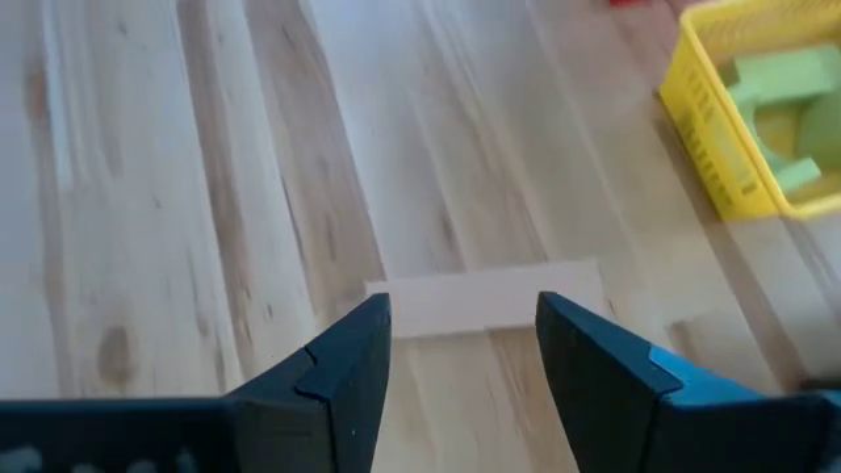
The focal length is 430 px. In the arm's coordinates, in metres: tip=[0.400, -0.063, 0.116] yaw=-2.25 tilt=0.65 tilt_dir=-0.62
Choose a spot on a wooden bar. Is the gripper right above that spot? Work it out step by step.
Wooden bar: pixel (484, 298)
Spot straight below the gripper: (457, 339)
Error right in the image: about 0.015 m
Error up in the image: about 0.021 m
Image right, in the arm's axes = (cos(yaw), sin(yaw)) = (cos(-2.25), sin(-2.25)) = (-0.628, -0.778)
Image up, in the arm's axes = (-sin(yaw), cos(yaw)) = (0.778, -0.628)
Move = error right * image right + error up * image up = 0.015 * (-0.628, -0.778) + 0.021 * (0.778, -0.628) = (0.007, -0.025) m
Goal = tip + move = (0.400, -0.063) + (0.007, -0.025) = (0.407, -0.088) m
Distance to move = sqrt(0.007^2 + (-0.025)^2) = 0.026 m
Lined up (within 0.02 m)? 0.026 >= 0.02, so no
